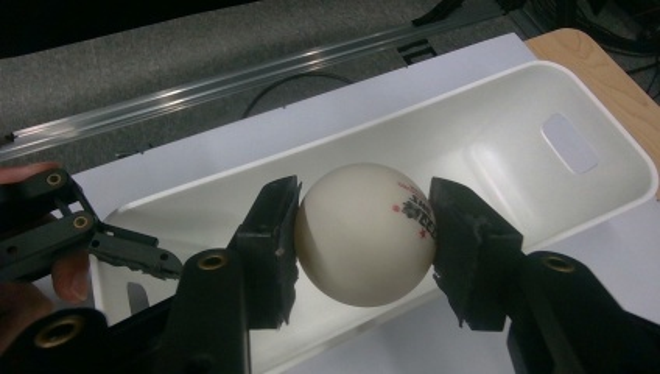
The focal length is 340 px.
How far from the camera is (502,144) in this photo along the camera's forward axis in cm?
26.5

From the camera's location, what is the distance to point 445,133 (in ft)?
0.802

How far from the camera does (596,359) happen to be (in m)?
0.047

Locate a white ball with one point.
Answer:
(363, 234)

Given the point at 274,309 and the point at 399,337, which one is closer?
the point at 274,309

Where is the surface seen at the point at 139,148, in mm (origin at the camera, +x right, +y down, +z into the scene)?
(-611, -121, 1083)

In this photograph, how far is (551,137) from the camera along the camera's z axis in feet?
0.953

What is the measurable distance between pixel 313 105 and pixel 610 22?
1.578 meters

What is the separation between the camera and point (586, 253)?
0.253 metres

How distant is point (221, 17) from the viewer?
1.290 metres

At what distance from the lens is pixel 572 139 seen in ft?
0.954

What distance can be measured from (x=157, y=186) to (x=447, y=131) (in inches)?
9.03

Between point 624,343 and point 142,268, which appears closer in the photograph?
point 624,343

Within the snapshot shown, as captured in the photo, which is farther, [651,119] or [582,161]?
[651,119]

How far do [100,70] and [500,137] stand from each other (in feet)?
4.513

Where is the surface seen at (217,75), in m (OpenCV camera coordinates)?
(-0.385, -0.381, 1.159)

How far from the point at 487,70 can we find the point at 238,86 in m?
0.994

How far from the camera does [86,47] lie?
4.034 feet

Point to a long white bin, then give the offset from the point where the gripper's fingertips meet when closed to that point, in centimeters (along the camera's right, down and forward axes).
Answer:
[498, 141], offset (12.5, -4.2, 15.4)
